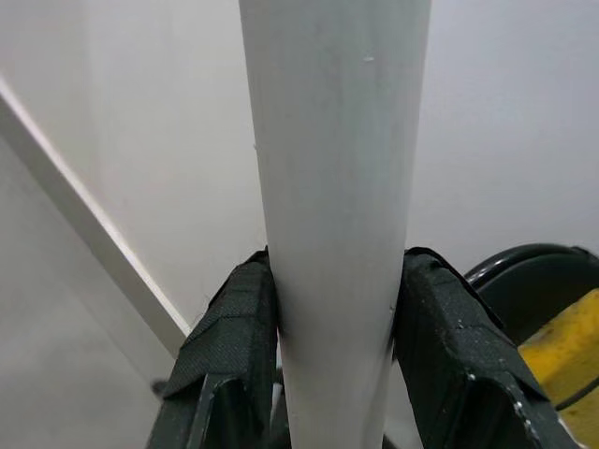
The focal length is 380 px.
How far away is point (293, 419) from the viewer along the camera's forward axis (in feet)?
0.353

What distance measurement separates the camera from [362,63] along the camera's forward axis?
5.9 cm

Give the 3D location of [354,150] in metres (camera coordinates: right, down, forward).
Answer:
(0.009, -0.012, 0.064)

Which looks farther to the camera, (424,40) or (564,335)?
(564,335)

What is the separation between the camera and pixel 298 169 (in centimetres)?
6.7

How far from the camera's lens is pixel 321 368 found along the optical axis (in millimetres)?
88

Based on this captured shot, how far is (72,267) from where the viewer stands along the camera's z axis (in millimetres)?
759

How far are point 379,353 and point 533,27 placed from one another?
0.490 meters

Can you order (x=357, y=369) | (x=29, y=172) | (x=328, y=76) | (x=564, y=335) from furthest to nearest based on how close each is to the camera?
(x=29, y=172), (x=564, y=335), (x=357, y=369), (x=328, y=76)

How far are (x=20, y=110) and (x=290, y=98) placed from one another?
0.920m

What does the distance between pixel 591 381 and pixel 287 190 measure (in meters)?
0.449

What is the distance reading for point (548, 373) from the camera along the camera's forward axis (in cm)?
38.5

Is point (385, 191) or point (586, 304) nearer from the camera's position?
point (385, 191)

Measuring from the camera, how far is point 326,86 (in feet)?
0.197

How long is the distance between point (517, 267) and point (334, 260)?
1.286 ft

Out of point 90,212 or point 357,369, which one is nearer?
point 357,369

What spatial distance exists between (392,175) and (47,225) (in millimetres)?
869

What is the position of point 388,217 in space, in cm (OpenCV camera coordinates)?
(1.7, 0.0, 7.1)

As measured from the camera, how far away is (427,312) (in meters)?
0.071

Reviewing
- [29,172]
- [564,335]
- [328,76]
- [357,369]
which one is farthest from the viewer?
[29,172]

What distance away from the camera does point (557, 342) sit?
396mm

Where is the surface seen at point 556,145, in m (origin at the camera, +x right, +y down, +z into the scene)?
(0.314, -0.090, 0.458)

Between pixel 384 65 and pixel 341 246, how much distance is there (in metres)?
0.032
